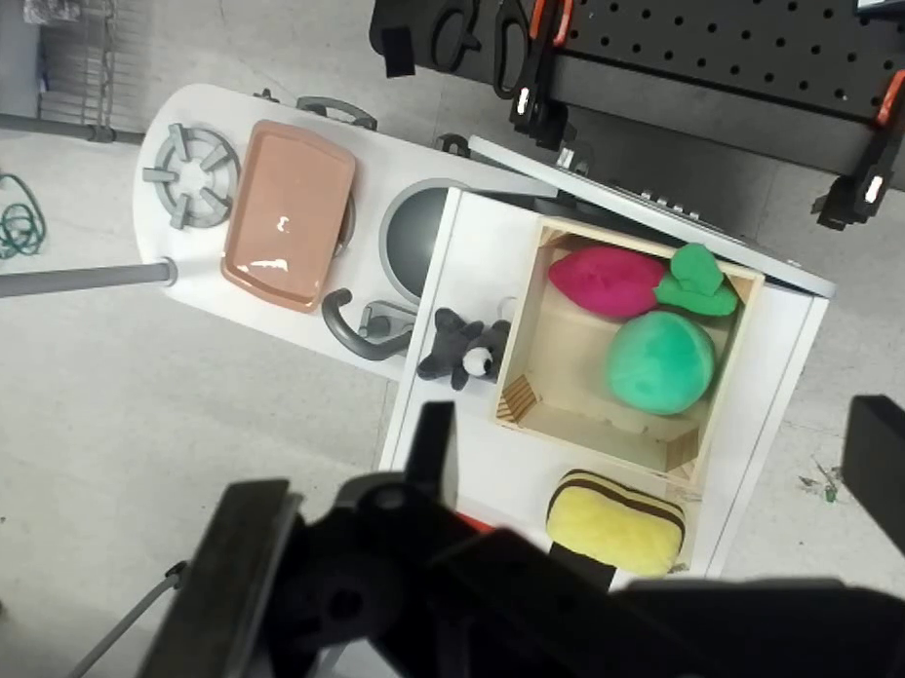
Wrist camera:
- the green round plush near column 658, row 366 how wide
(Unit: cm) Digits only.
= 6.2
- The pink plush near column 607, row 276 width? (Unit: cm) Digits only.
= 4.2
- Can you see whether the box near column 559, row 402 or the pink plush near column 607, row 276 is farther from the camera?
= box
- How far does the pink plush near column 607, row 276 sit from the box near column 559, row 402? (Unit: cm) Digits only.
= 11.5
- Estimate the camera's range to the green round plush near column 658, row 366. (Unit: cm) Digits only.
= 41.3
